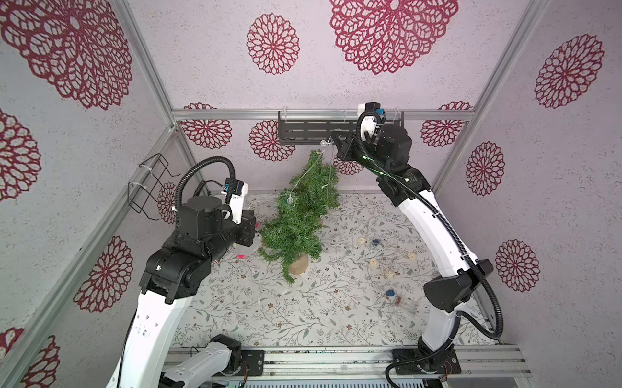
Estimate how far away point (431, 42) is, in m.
0.783
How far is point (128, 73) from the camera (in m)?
0.745
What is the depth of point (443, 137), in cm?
105.2
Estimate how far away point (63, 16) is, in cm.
54.7
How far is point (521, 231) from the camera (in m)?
0.777
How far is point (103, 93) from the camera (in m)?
0.654
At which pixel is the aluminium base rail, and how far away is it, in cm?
(364, 363), 76.3 cm
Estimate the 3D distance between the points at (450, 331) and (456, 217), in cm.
67.5
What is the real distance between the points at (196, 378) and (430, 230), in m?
0.585
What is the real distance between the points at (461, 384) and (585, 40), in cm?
97.5
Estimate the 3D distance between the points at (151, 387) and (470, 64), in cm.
120.8
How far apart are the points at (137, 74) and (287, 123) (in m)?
0.513
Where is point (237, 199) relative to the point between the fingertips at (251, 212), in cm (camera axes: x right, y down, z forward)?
-0.3, -2.7, -10.7
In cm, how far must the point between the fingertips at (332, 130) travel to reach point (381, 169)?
19.5
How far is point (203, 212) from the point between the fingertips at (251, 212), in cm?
22.2
